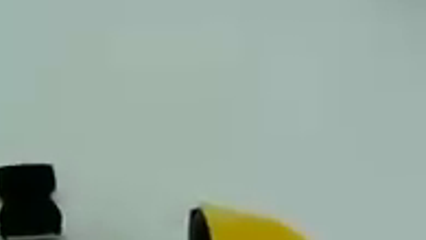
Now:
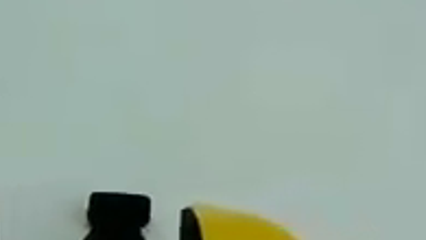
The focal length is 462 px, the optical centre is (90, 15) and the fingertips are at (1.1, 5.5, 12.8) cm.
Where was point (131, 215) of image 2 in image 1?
[38, 184]
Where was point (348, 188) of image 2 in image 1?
[252, 139]
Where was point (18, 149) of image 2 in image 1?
out of view
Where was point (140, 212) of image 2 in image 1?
[46, 181]
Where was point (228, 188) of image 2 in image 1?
[141, 159]
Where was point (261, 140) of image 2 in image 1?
[158, 103]
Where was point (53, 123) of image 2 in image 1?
out of view
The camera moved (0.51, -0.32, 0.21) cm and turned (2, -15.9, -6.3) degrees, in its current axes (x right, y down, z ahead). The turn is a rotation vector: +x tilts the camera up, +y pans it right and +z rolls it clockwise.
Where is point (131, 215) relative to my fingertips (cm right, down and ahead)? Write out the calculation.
In image 1: (38, 184)
Lens distortion: too large to triangulate
Depth ≈ 13.7 cm
Right of the camera ≈ 1.3 cm
Down from the camera ≈ 6.4 cm
From the fingertips = (right, down, depth) - fingertips = (1.3, 6.4, 13.7) - (1.1, 5.5, 12.8) = (0.2, 0.9, 0.9) cm
Is that point where the fingertips would close? maybe
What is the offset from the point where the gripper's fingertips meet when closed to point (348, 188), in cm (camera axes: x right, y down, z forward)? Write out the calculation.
In image 1: (252, 139)
Lens distortion: too large to triangulate
Depth ≈ 15.3 cm
Right of the camera ≈ 10.2 cm
Down from the camera ≈ 6.9 cm
From the fingertips = (right, down, depth) - fingertips = (10.2, 6.9, 15.3) - (1.1, 5.5, 12.8) = (9.1, 1.4, 2.5) cm
Is that point where the fingertips would close? no
